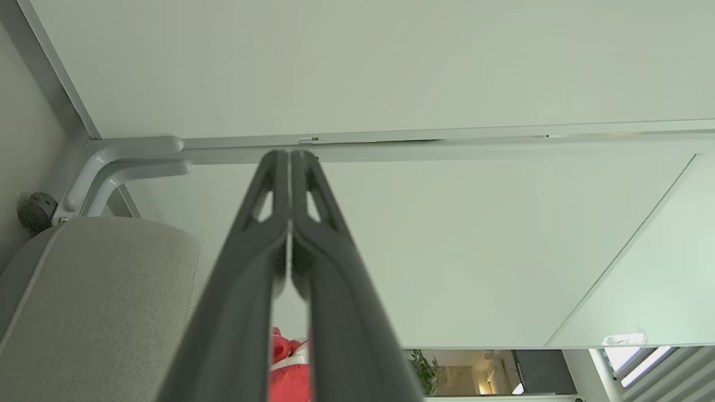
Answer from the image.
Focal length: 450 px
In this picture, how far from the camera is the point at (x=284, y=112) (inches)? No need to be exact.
It's about 31 in away.
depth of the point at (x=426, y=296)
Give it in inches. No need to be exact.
Its depth is about 52 in.
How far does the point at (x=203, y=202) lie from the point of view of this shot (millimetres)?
Somewhere near 951 mm.
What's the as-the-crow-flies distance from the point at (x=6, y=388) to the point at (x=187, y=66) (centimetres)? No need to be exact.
It's about 50 cm.
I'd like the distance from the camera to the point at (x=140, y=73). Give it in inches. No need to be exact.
27 in or so.
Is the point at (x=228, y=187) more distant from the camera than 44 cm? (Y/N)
Y
